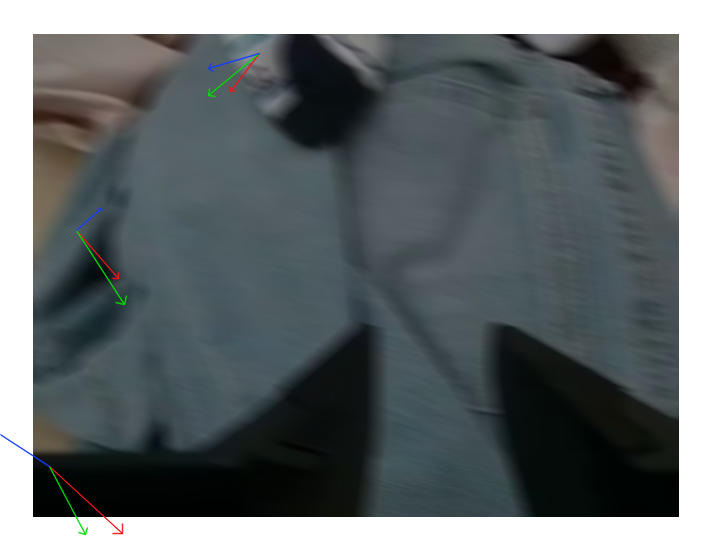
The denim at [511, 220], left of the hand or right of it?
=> right
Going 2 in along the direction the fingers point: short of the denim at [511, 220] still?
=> yep
